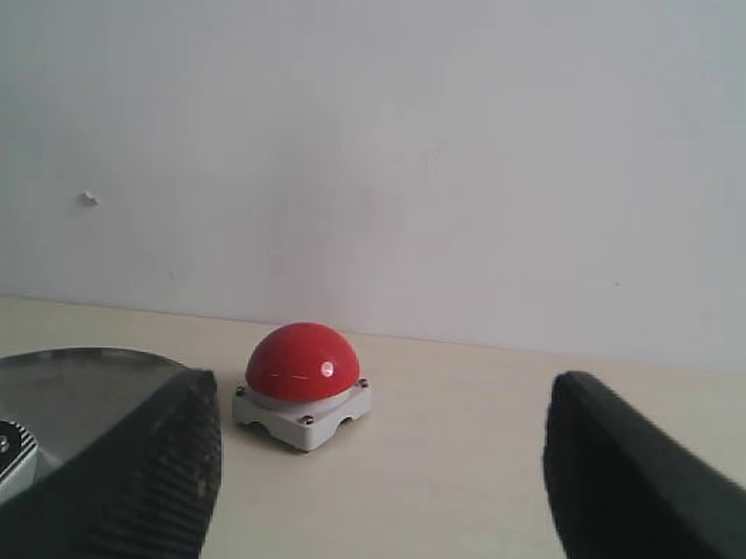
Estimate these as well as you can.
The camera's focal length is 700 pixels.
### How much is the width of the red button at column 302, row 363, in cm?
Measured across, the red button at column 302, row 363 comes to 8.5 centimetres.

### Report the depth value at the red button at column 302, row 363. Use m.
The red button at column 302, row 363 is at a depth of 0.526 metres.

